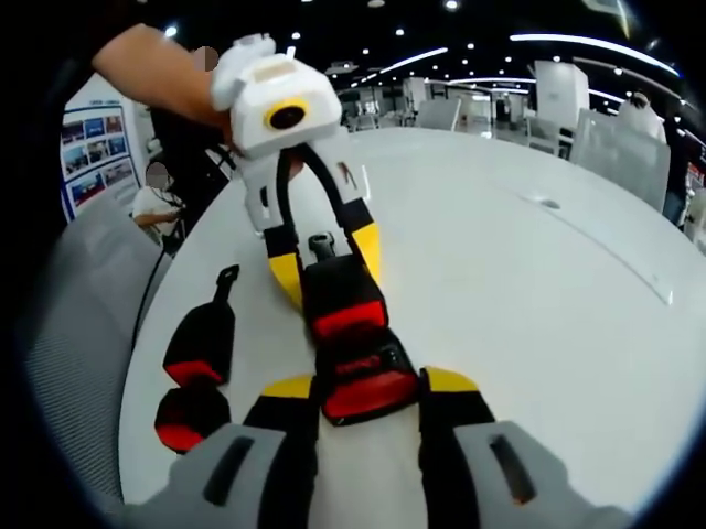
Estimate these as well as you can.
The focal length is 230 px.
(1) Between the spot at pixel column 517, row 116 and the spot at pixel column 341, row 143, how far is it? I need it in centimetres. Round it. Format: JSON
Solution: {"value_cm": 648}
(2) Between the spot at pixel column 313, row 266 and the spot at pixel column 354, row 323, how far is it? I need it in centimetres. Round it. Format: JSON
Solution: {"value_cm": 7}
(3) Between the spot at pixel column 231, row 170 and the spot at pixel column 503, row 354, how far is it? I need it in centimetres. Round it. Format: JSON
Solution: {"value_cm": 136}
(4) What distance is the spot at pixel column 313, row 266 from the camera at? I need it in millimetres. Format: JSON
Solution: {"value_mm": 187}
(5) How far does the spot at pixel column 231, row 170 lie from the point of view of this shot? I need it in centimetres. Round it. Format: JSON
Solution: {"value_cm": 104}
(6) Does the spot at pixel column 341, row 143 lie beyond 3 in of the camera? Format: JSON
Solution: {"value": true}
